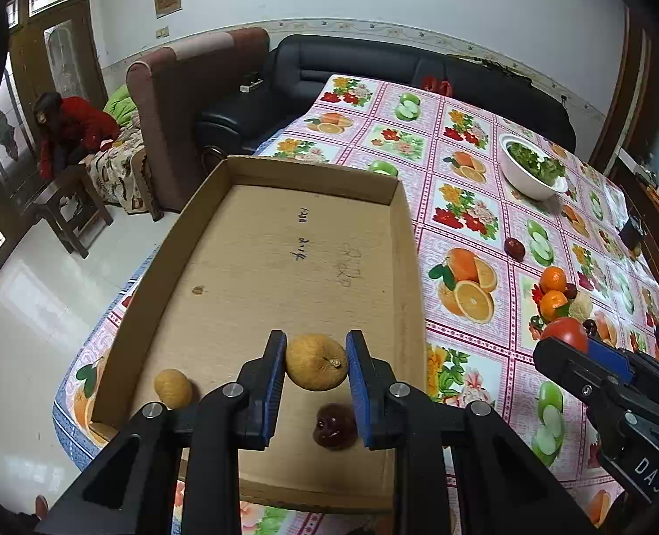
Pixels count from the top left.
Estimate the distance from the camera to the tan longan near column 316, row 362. 10.3 centimetres
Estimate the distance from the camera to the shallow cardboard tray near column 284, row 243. 25.8 centimetres
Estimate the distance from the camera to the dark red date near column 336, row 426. 14.4 centimetres
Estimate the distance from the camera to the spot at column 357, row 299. 22.8 centimetres
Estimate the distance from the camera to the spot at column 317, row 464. 14.6 centimetres
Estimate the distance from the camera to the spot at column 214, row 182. 27.3 centimetres
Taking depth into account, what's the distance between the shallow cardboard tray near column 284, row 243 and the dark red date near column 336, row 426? 17.1 centimetres
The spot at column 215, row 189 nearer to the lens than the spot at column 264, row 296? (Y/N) N
